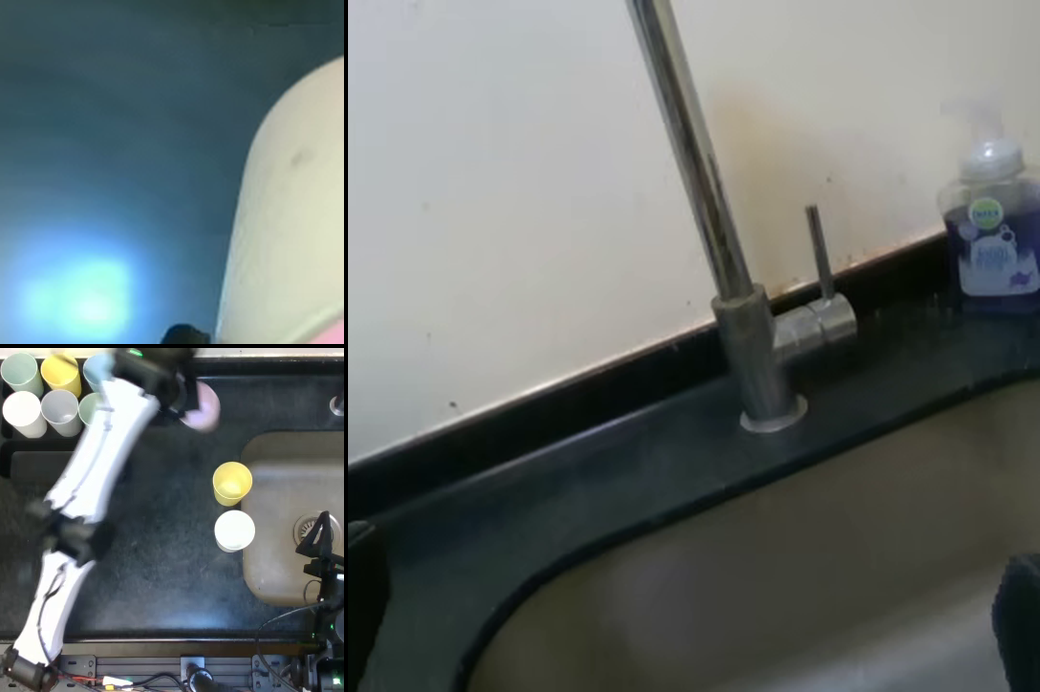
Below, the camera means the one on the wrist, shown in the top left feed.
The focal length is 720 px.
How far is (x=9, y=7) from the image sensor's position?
0.235 metres

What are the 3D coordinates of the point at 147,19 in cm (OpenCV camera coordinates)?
(-0.8, -5.3, 24.6)

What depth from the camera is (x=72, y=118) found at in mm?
247

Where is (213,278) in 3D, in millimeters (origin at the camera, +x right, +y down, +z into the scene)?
(16, 40, 272)

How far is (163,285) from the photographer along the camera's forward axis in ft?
0.877

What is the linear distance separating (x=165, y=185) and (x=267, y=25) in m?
0.068

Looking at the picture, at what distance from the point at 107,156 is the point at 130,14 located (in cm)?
5.0

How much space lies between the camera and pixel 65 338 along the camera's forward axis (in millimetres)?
263

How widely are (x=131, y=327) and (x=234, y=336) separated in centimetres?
18.7

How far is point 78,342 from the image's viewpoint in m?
0.265

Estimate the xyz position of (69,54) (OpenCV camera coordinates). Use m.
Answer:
(-0.034, -0.040, 0.243)

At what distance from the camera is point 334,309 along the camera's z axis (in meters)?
0.073

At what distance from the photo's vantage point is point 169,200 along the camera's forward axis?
26.2cm

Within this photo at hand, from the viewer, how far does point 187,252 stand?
0.267 meters

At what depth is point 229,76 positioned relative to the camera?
0.257 meters
